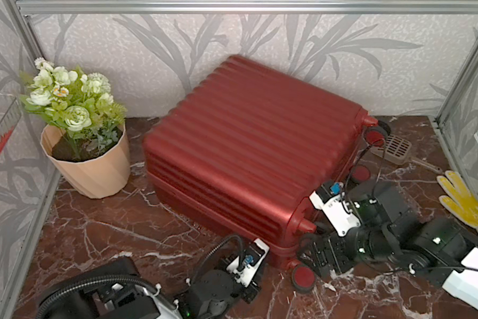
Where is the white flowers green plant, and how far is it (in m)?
(91, 118), 0.872 m
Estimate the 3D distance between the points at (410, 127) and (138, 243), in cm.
87.4
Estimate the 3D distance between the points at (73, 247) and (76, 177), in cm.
17.2
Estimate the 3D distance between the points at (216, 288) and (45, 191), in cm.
70.2
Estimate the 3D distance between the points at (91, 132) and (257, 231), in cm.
47.1
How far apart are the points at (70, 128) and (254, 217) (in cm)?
43.7
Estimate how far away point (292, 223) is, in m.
0.740
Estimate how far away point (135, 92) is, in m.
1.200
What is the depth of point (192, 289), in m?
0.660
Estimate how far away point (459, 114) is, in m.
1.201
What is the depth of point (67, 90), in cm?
85.4
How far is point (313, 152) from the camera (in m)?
0.835
